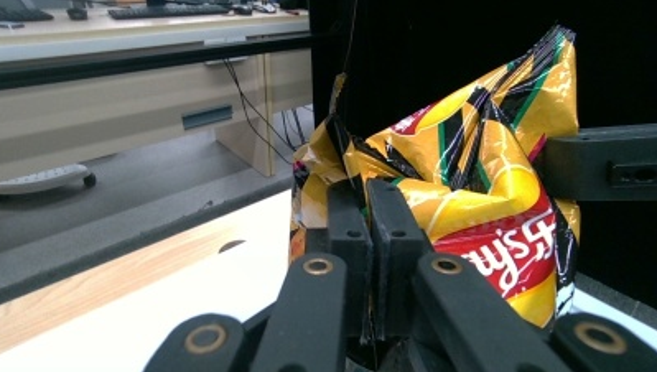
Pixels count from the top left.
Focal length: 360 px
### Tell me if the surface at 323,290 is nearer to the camera than 1.5 inches.
no

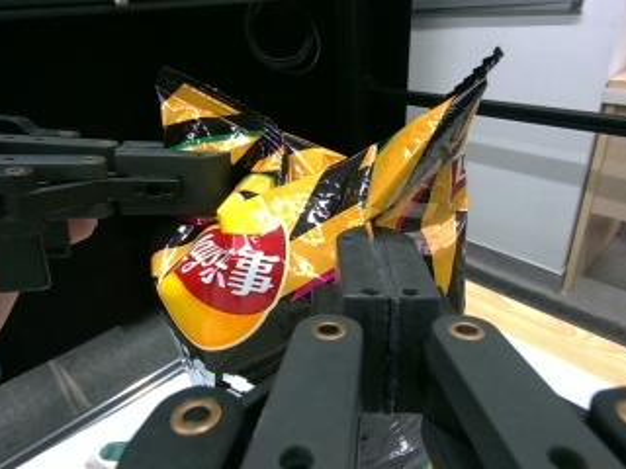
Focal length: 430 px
### Tell me if the surface at 566,268 is nearer to the camera than 100 inches.
yes

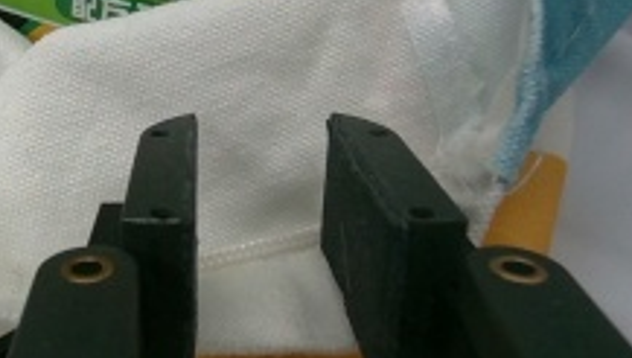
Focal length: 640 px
### Tell me if the surface at 219,117 is nearer to the camera than 3 inches.
no

